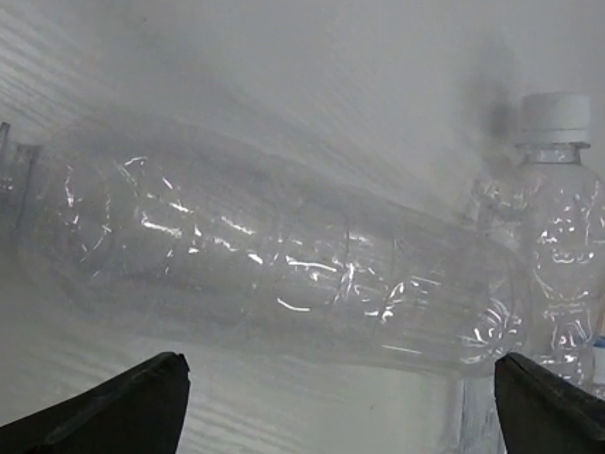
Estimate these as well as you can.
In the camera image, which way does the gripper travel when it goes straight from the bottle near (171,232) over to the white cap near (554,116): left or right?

right

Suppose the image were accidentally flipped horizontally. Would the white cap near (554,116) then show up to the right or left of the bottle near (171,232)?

left

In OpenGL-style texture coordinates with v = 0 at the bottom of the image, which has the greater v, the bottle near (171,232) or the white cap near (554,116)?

the white cap

